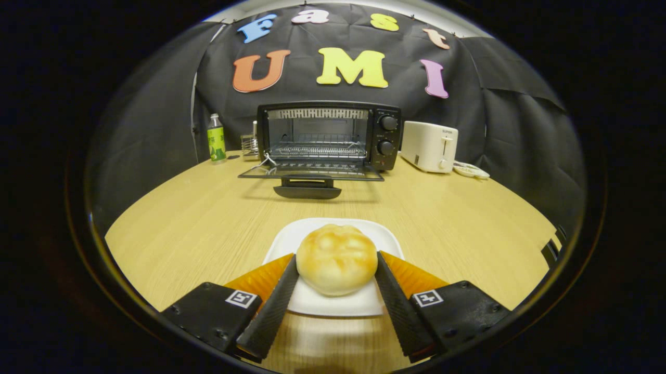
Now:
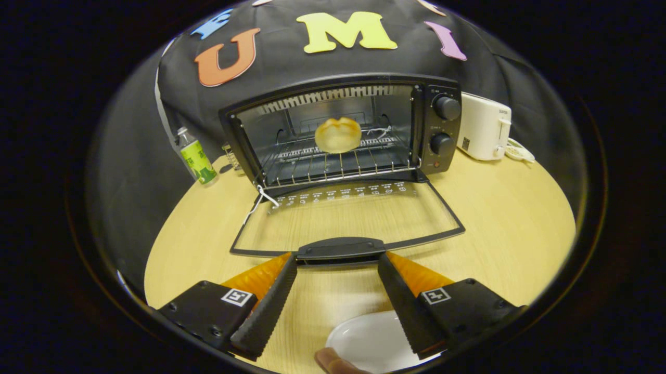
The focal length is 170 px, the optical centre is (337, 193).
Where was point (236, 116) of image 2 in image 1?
[266, 111]
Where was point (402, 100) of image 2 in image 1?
[365, 121]
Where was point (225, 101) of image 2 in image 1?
[248, 105]
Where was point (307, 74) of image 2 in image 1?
[313, 101]
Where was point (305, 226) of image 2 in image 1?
hidden
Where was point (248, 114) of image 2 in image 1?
[271, 114]
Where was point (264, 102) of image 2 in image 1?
[282, 107]
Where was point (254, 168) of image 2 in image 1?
[265, 145]
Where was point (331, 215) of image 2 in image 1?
hidden
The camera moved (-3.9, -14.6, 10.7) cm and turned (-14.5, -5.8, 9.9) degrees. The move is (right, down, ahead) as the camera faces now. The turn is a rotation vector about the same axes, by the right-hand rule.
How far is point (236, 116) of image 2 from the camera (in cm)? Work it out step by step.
Same point in image 1: (266, 111)
Lens distortion: too large to triangulate
Depth ≈ 17.2 cm
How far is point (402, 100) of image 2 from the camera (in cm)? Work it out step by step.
Same point in image 1: (365, 121)
Lens distortion: too large to triangulate
Depth ≈ 20.2 cm
